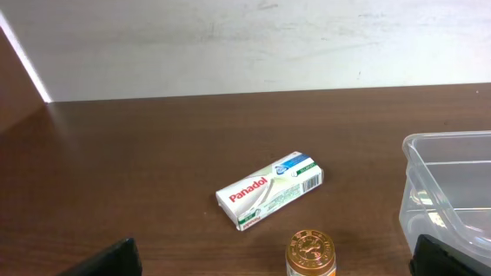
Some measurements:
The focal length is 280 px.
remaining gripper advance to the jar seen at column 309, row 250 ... 0.096m
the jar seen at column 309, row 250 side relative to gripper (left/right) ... right
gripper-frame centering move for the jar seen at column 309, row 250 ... 0.025m to the right, 0.097m down
